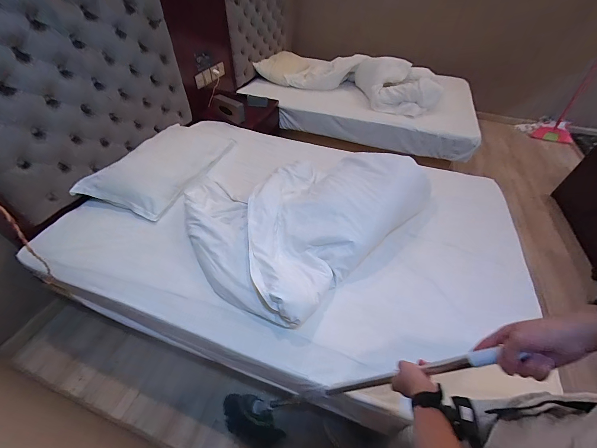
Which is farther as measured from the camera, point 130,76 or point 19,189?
point 130,76

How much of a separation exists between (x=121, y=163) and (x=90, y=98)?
0.337 meters

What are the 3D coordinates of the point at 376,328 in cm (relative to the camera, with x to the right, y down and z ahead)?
(27.7, 36.9, 92.3)

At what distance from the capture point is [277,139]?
2.056 metres

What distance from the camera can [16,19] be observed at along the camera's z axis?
3.271 feet

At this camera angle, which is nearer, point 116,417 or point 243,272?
point 243,272

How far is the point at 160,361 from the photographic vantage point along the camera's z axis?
4.324ft

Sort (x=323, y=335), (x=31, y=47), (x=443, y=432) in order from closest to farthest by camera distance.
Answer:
1. (x=443, y=432)
2. (x=323, y=335)
3. (x=31, y=47)

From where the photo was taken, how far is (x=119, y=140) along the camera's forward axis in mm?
1512

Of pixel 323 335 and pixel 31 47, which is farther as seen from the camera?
pixel 31 47

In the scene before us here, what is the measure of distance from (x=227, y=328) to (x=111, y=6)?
1722 mm

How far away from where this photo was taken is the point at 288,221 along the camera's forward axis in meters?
1.132

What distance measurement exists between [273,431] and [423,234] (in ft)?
3.596

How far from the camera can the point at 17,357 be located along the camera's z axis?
1248 mm

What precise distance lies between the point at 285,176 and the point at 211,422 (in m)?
1.225

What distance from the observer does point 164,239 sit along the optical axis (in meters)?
1.244

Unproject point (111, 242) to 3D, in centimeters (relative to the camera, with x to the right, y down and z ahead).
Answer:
(-85.4, 8.4, 119.3)

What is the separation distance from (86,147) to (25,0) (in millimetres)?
580

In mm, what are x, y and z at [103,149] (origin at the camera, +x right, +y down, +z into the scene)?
(-1064, -410, 1426)

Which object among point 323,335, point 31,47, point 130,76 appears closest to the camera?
point 323,335

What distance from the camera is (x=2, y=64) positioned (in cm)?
98.7

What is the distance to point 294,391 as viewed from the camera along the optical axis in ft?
3.092

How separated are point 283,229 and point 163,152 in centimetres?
101.3
